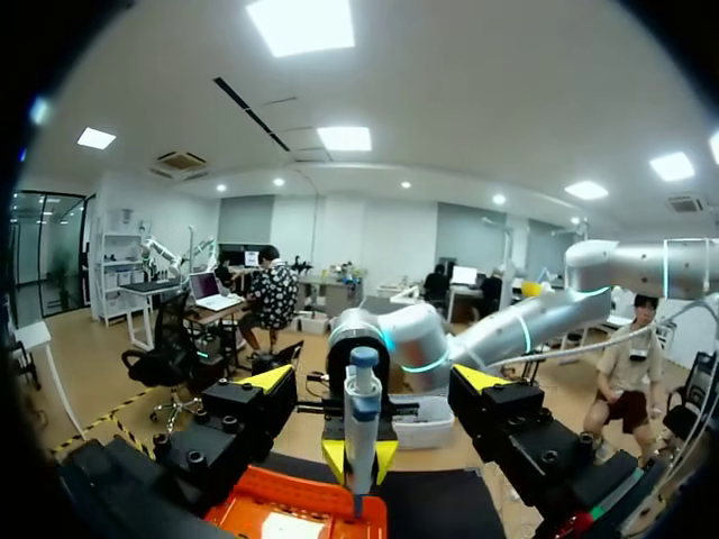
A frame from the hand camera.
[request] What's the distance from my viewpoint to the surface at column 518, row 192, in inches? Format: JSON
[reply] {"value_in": 129.6}
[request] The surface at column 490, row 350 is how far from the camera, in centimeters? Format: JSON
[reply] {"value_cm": 38.0}
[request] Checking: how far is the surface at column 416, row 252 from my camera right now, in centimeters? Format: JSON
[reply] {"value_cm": 494.9}
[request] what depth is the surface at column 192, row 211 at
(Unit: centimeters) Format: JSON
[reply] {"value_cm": 418.2}
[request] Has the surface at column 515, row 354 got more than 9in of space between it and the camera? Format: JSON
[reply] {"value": true}
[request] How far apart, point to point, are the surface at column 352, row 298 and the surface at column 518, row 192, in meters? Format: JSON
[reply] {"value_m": 3.341}
